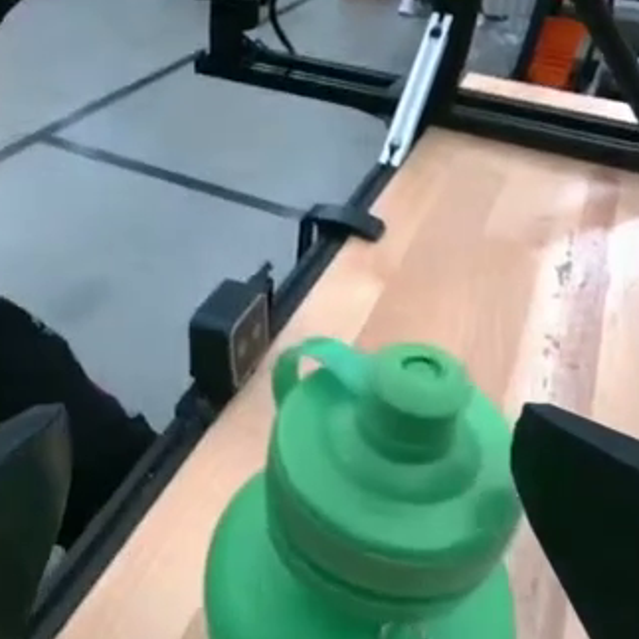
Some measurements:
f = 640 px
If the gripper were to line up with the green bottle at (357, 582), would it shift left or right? right
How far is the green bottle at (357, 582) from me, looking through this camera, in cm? 10.6 centimeters
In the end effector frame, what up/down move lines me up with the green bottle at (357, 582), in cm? 2.3 centimeters down
